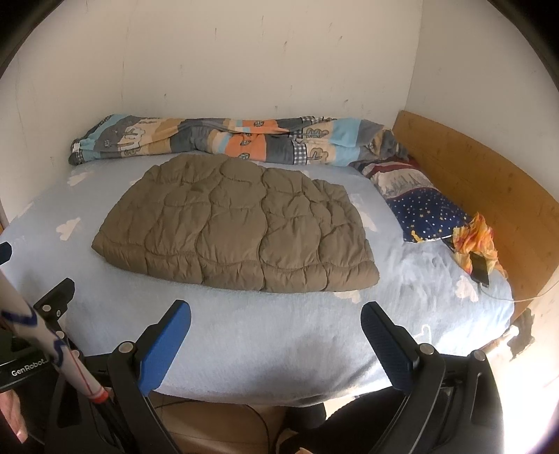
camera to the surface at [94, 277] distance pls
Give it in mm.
312 millimeters.
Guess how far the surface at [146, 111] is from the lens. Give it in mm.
1071 millimeters or so.
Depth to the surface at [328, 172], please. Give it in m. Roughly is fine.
Depth: 0.89 meters.
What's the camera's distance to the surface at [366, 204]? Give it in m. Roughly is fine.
That's 0.71 meters.
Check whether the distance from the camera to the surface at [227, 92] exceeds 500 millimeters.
Yes
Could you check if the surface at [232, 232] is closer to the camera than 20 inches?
Yes
